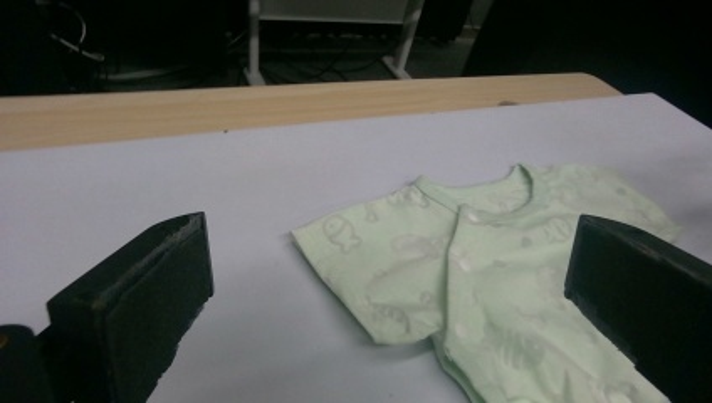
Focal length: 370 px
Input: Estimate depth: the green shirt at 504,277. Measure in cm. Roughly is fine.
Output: 24 centimetres from the camera.
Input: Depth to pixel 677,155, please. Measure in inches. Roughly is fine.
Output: I'd estimate 16 inches.
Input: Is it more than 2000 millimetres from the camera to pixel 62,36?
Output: no
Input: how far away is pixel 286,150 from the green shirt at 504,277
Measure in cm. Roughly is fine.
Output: Straight line: 18 centimetres.
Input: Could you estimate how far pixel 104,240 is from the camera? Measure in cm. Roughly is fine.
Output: Roughly 20 centimetres.
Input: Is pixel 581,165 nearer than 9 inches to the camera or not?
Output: no
